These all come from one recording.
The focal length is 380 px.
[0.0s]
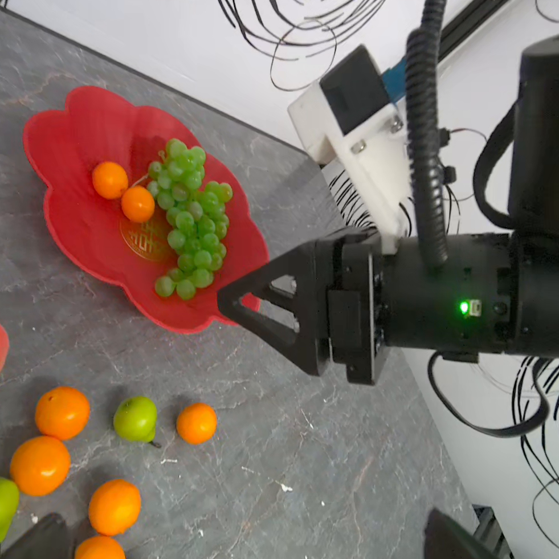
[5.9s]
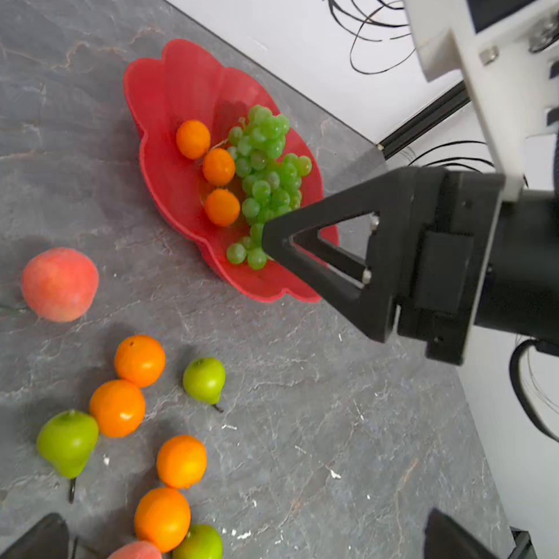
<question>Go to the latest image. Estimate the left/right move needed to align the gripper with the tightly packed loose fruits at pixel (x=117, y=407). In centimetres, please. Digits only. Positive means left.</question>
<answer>7.6</answer>
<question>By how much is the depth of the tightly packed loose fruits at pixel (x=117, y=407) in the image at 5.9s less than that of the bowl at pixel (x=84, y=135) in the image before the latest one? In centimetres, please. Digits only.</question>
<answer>13.4</answer>
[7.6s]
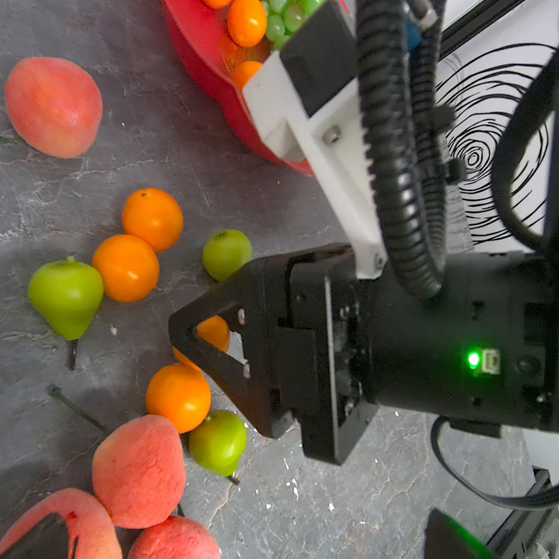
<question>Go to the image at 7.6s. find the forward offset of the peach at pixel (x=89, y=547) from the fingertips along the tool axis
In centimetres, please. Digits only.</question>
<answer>2.9</answer>
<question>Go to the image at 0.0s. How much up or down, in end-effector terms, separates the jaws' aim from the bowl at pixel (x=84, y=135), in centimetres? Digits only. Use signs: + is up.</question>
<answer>6.4</answer>
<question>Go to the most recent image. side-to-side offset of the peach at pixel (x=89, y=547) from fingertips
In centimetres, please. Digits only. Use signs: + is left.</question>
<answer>5.7</answer>
